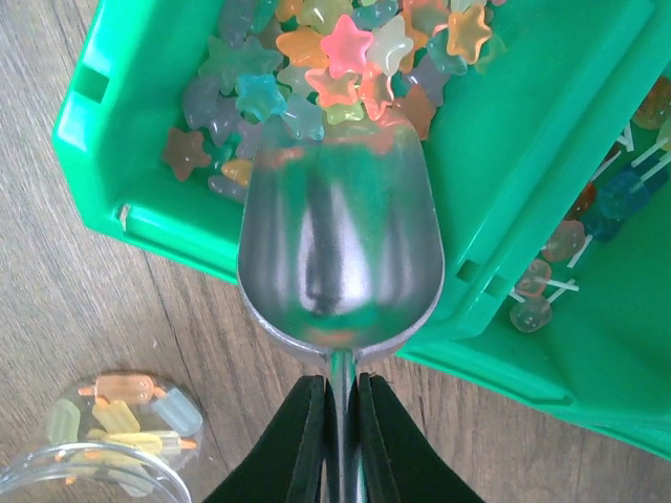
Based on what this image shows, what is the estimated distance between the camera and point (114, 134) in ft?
0.366

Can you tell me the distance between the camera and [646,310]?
0.605ft

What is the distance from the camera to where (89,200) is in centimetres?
12.5

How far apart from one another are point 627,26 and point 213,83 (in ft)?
0.440

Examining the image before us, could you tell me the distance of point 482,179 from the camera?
133 mm

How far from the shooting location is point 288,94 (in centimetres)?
15.2

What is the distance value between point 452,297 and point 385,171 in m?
0.046

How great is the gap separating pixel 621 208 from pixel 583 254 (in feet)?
0.096

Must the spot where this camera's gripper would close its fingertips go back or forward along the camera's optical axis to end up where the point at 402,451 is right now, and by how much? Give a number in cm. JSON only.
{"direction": "back", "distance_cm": 3.6}

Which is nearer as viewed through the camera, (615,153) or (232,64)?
(232,64)

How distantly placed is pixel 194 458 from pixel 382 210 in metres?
0.192

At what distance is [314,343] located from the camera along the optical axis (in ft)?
0.329

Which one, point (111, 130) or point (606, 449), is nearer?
point (111, 130)

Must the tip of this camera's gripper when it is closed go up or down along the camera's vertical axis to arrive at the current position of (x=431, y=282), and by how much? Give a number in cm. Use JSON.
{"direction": "up", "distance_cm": 2.6}

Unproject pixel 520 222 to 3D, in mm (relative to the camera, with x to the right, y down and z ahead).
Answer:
(57, -9, 124)

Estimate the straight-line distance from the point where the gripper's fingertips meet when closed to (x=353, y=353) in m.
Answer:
0.011

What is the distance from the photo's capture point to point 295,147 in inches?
5.39

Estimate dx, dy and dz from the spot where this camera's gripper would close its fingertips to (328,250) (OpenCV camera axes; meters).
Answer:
(-0.003, -0.035, 0.018)

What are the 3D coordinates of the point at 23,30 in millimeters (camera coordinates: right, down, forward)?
(-117, -83, 153)

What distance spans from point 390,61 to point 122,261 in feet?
0.481

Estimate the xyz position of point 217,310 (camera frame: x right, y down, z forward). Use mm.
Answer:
(-58, 30, 206)

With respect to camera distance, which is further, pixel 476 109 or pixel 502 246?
pixel 476 109

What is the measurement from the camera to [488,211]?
0.124 metres

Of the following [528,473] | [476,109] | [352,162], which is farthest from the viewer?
[528,473]

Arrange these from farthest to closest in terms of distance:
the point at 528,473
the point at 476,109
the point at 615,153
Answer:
the point at 528,473, the point at 615,153, the point at 476,109

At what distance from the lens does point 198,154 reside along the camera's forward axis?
167 millimetres

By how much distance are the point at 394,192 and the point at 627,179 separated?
0.145 m
